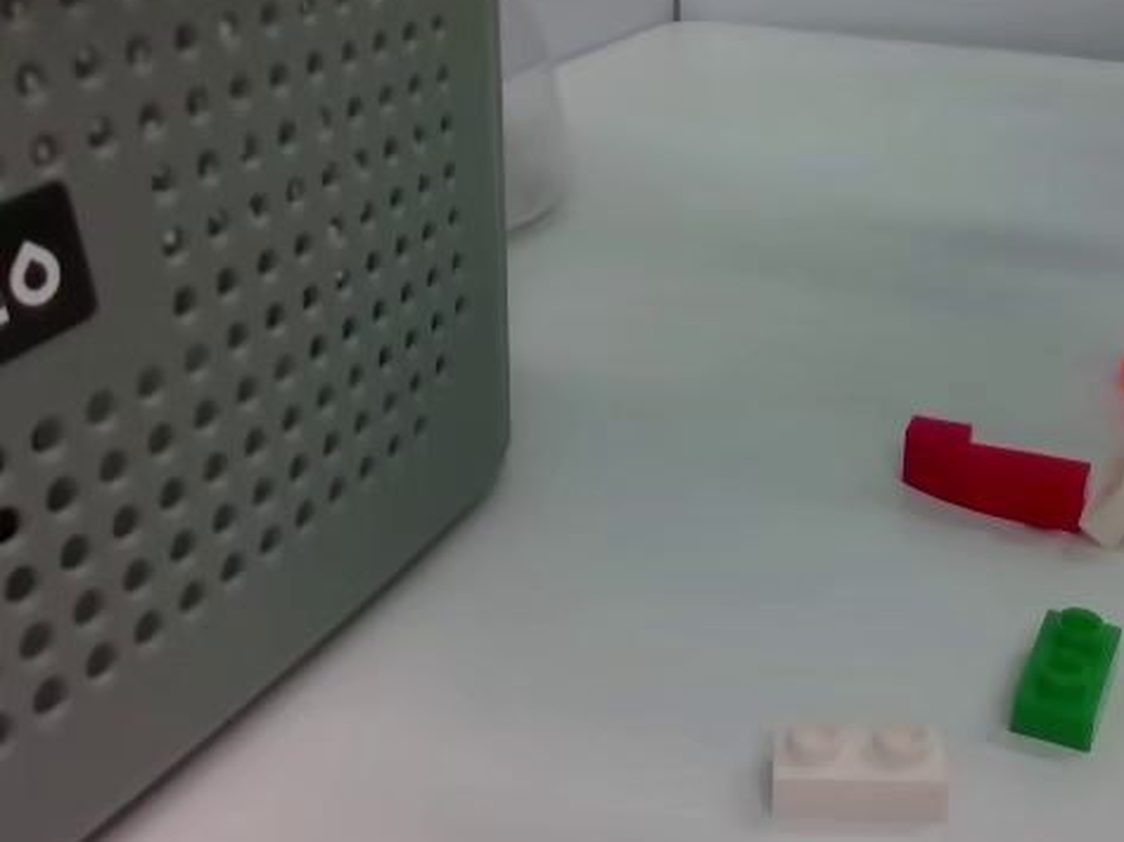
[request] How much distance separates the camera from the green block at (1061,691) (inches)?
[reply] about 11.0 inches
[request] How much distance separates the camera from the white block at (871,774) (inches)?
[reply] about 10.2 inches
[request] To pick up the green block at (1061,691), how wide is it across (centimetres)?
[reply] about 1.5 centimetres
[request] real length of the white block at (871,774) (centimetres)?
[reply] about 3.1 centimetres
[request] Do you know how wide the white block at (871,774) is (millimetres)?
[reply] about 17 millimetres
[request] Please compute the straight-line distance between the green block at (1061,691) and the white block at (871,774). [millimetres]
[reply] about 45 millimetres
